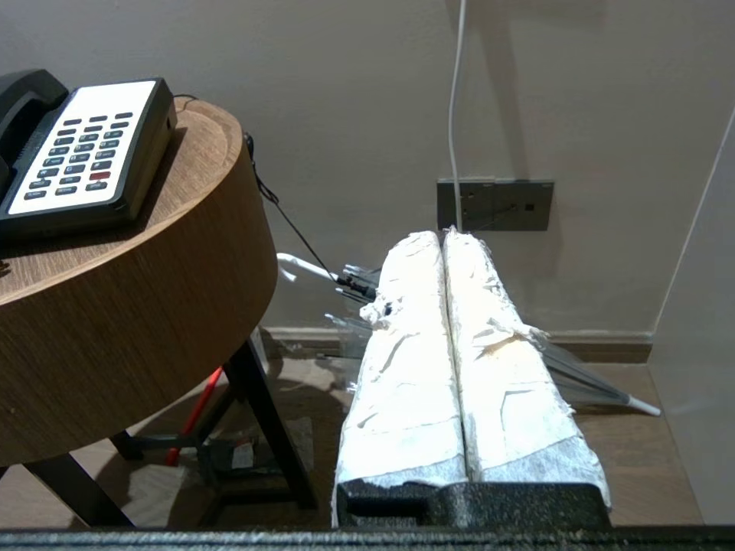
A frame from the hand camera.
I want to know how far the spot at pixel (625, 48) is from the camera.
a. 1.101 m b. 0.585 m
b. 0.585 m
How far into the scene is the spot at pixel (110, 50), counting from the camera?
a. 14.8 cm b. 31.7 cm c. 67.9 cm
c. 67.9 cm
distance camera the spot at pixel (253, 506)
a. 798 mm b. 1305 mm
a. 798 mm
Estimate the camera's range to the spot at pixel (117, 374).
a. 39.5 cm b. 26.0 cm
a. 39.5 cm
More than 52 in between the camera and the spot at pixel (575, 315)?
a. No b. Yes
a. No
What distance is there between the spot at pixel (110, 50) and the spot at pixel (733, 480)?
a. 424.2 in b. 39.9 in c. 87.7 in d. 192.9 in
b. 39.9 in
